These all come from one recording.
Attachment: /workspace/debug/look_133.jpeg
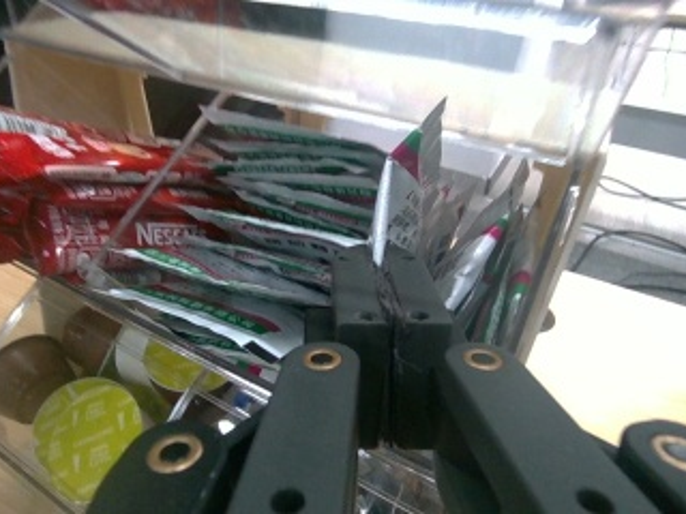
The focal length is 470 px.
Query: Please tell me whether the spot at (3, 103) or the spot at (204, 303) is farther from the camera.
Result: The spot at (3, 103) is the more distant one.
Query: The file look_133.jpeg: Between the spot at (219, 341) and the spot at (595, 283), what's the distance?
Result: The distance is about 17.6 inches.
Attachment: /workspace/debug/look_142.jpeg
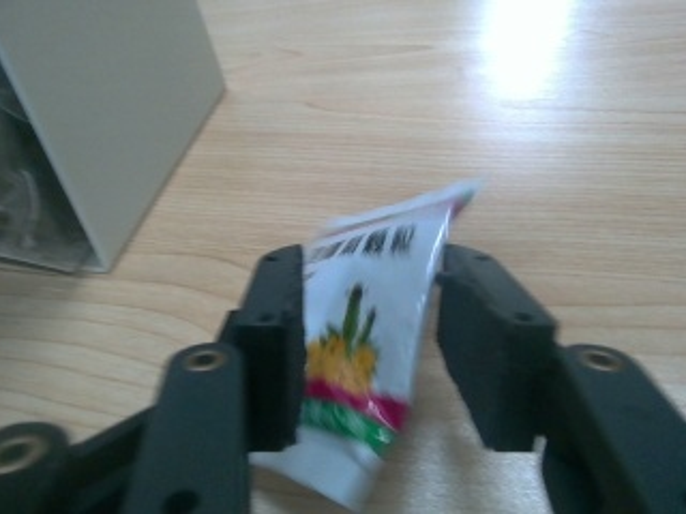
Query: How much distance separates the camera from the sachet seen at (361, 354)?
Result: The depth is 3.7 inches.
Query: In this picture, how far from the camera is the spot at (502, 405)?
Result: 3.0 inches, roughly.
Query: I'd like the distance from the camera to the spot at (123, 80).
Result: Looks like 6.8 inches.
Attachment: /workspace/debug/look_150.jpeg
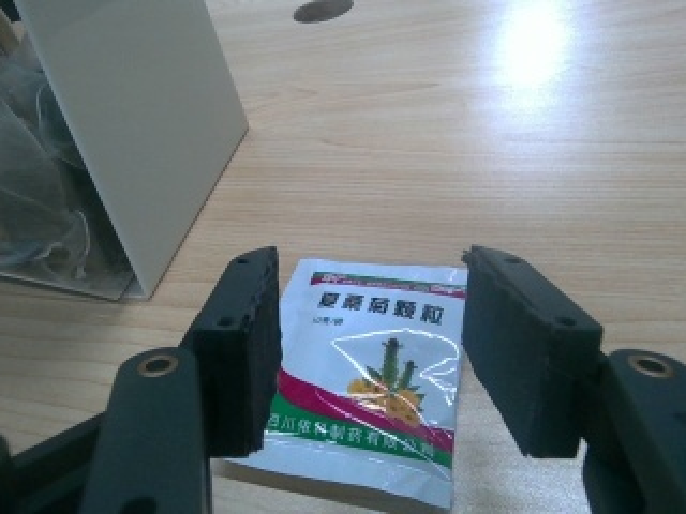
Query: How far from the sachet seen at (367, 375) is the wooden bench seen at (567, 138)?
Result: ~5.8 inches
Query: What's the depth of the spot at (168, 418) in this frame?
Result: Roughly 2.1 inches.
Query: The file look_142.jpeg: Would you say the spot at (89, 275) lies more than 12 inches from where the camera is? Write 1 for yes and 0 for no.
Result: 0
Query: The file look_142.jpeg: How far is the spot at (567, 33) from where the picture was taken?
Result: 9.2 inches, roughly.
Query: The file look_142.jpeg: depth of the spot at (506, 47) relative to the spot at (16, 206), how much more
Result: Around 3.4 inches deeper.
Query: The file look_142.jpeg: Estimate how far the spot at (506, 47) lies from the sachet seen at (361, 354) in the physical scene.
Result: Just about 8.0 inches.
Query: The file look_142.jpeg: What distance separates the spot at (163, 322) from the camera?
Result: Approximately 6.2 inches.
